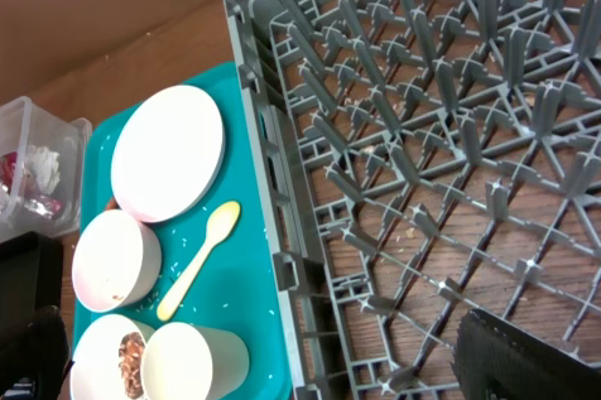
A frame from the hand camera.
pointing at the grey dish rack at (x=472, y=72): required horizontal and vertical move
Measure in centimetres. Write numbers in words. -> right by nineteen centimetres, up by one centimetre
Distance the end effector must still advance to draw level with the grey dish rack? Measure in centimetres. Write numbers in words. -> thirty centimetres
